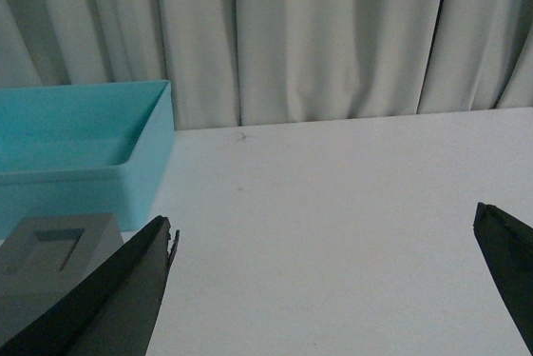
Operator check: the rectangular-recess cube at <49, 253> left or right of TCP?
left
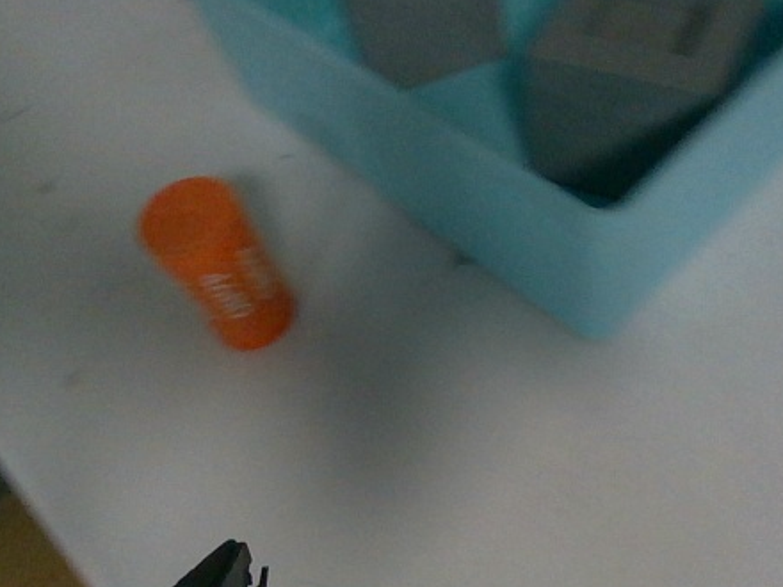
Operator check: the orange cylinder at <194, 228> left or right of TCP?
left
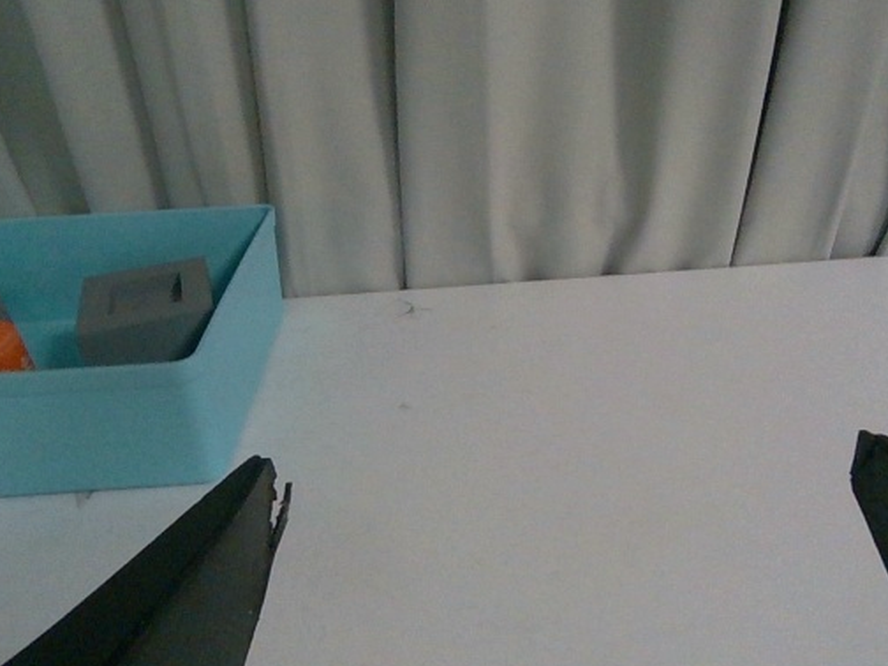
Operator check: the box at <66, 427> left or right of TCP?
left
